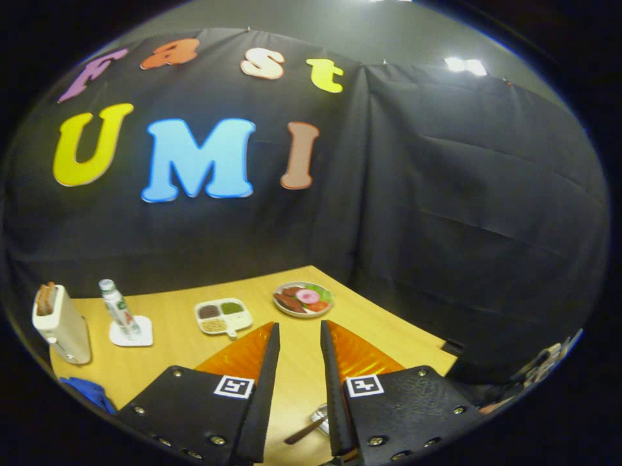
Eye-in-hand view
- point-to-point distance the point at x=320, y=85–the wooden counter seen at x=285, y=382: 43.8 inches
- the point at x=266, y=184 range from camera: 27.1 inches
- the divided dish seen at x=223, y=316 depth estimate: 19.4 inches
